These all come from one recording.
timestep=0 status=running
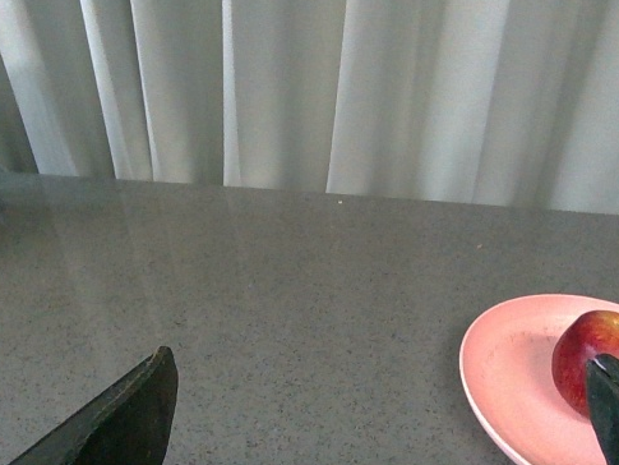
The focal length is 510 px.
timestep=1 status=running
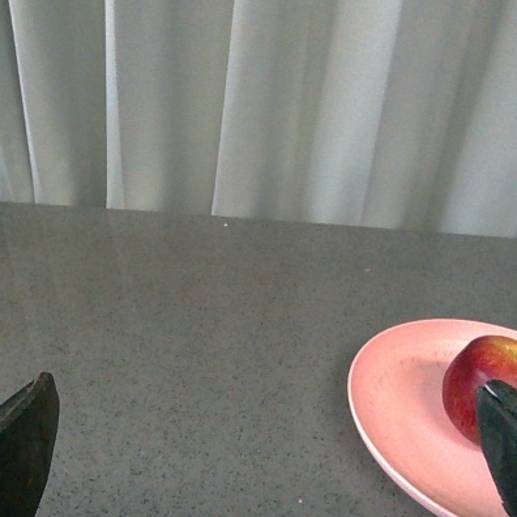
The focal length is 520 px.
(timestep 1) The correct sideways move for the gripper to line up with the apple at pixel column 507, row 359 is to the right.
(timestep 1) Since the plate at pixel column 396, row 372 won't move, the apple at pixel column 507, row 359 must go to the left in the image to meet it.
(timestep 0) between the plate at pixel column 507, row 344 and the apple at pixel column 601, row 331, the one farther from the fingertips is the plate.
